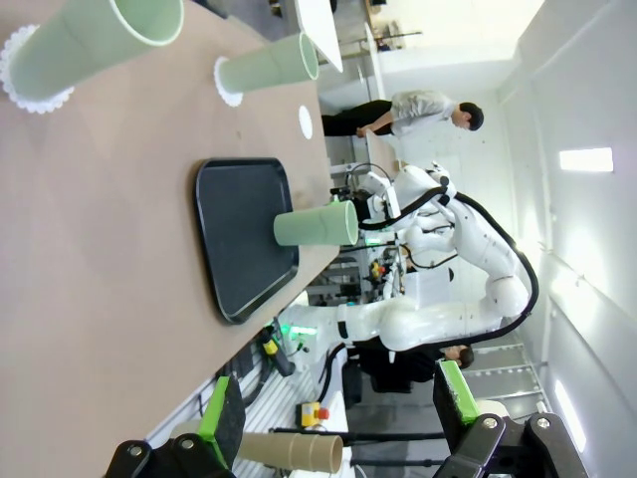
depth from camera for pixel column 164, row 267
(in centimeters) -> 43.1 centimeters
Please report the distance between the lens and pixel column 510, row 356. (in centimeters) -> 422.0 centimeters
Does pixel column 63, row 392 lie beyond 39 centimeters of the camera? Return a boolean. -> false
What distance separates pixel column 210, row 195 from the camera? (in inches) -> 21.2 inches
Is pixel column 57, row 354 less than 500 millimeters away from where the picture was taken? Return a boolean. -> true
